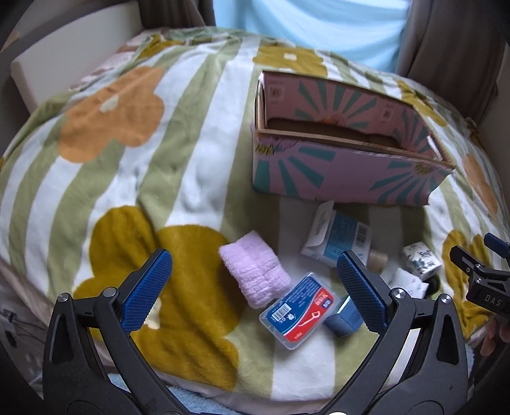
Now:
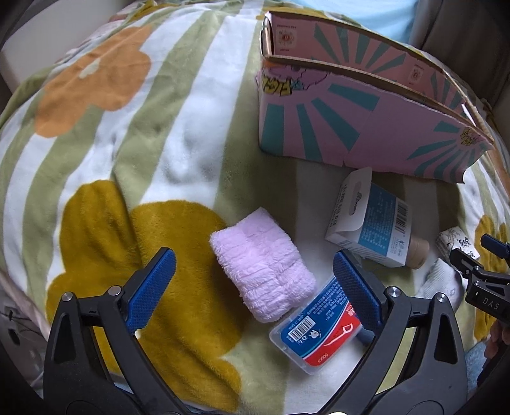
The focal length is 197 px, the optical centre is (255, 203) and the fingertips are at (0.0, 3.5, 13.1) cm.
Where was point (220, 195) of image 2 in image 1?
[225, 222]
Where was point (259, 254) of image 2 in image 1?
[251, 259]
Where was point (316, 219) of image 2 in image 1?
[293, 238]
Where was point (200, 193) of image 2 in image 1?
[210, 220]
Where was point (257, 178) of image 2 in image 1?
[251, 209]
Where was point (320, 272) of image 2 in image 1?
[296, 274]
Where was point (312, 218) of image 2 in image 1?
[290, 237]
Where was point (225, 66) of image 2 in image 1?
[226, 115]
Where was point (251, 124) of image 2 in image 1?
[247, 169]
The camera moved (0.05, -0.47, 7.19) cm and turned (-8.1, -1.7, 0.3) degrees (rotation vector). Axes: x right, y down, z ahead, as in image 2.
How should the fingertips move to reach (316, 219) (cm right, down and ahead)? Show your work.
Same point in image 1: (293, 238)
Lens distortion: small
Corrected for the turn = (293, 238) rotated by (8.1, 1.7, -0.3) degrees = (299, 210)
Parallax in x = 299 − 316 = -17 px
Pixels from centre = 299 − 255 = 44 px
Depth = (focal length × move right − pixels from centre × move ahead) ÷ parallax = (197 × 0.05 − 44 × 7.19) ÷ (-17) = (9.85 − 316.36) ÷ (-17) = -306.51 ÷ (-17) = 18.0 cm
Right of the camera ≈ 5.8 cm
Down from the camera ≈ 1.5 cm
From the fingertips = (right, down, depth) − fingertips = (5.8, 1.5, 18.0) − (0.0, 3.5, 13.1) = (5.8, -2.0, 4.9) cm
Between the fingers? no
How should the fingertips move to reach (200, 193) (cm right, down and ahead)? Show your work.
Same point in image 1: (210, 220)
Lens distortion: too large to triangulate
Depth by eye ≈ 17.8 cm
Right of the camera ≈ -5.1 cm
Down from the camera ≈ -1.0 cm
From the fingertips = (right, down, depth) − fingertips = (-5.1, -1.0, 17.8) − (0.0, 3.5, 13.1) = (-5.1, -4.5, 4.7) cm
Between the fingers? no
